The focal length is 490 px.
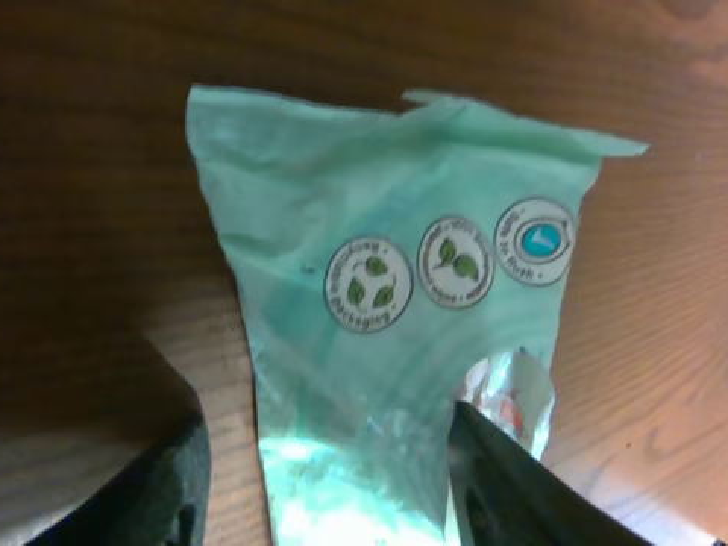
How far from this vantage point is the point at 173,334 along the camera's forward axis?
0.277ft

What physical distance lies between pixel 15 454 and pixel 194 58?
6.9cm

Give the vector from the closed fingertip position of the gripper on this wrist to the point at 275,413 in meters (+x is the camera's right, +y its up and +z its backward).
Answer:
(-0.009, 0.005, -0.009)

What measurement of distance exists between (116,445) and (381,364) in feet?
0.174

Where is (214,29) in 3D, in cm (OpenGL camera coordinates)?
(-2.4, 3.9, -7.5)

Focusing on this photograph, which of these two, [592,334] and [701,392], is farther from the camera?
[701,392]

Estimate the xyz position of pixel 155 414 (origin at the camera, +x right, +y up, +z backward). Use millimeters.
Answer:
(-38, -26, -86)

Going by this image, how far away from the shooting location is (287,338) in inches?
3.89

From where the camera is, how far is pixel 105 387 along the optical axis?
79 millimetres

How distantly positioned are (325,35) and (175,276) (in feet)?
0.168

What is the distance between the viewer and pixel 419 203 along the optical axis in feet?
0.338

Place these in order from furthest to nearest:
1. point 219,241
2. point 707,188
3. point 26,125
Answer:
point 707,188
point 219,241
point 26,125

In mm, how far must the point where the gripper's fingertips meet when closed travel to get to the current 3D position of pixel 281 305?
29

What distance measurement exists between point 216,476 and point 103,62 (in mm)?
80

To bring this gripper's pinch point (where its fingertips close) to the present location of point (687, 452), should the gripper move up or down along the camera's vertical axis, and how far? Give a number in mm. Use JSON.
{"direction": "down", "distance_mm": 91}

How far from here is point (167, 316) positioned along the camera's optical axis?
8.3 centimetres

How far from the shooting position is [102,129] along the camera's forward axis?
0.224ft

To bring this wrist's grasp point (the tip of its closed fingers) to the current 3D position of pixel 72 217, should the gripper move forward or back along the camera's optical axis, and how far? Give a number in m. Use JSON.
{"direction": "back", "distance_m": 0.026}

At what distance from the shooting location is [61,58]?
6.3 cm

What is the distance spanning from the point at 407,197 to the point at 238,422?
5.8cm

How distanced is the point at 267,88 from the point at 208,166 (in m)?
0.017

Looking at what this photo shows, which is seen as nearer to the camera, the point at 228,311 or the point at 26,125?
the point at 26,125

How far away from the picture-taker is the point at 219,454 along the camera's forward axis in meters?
0.098

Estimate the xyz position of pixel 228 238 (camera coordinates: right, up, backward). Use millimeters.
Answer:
(-24, 6, -87)

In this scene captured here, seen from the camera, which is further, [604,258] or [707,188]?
[707,188]

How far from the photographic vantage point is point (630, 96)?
0.170 m

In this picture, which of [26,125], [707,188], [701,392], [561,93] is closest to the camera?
[26,125]
